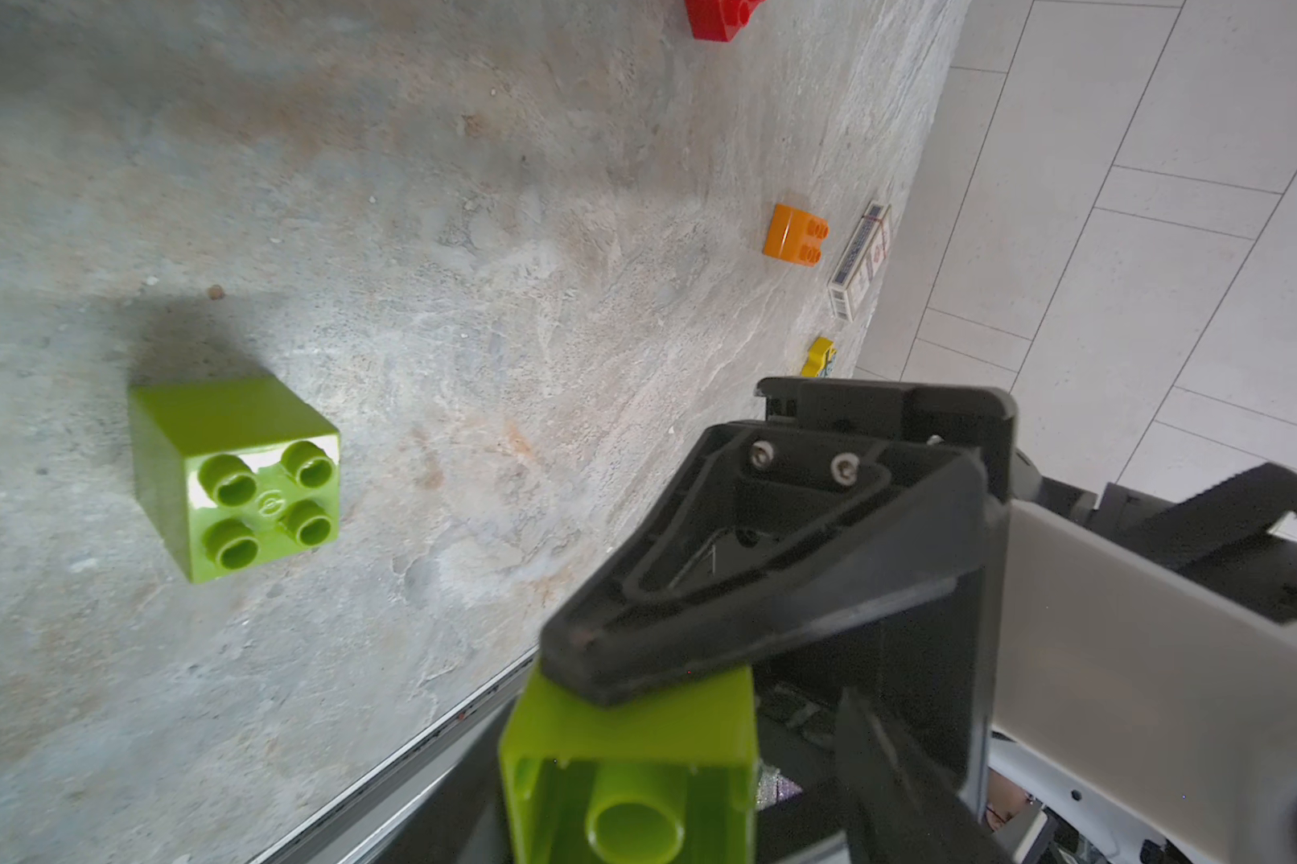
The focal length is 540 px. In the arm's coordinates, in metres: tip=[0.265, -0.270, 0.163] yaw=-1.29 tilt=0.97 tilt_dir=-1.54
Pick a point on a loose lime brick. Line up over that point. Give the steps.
Loose lime brick: at (236, 477)
Spot straight below the gripper: (299, 403)
Offset right in the image ≈ -0.025 m
Offset up in the image ≈ 0.012 m (as if seen from straight overhead; perspective puts the point's pixel below the landing spot)
Image right, in the arm's axes = (cos(yaw), sin(yaw)) = (cos(-1.29), sin(-1.29)) = (0.277, -0.961)
Image up, in the arm's axes = (-sin(yaw), cos(yaw)) = (0.961, 0.277)
Move = offset right × image right + offset up × image up = -0.025 × (0.277, -0.961) + 0.012 × (0.961, 0.277) = (0.005, 0.027) m
Target = tip + move = (0.265, -0.270) + (0.005, 0.027) = (0.270, -0.243) m
Length of the move = √(0.005² + 0.027²) = 0.027 m
Already lined up (within 0.02 m)? 0.027 ≥ 0.02, so no
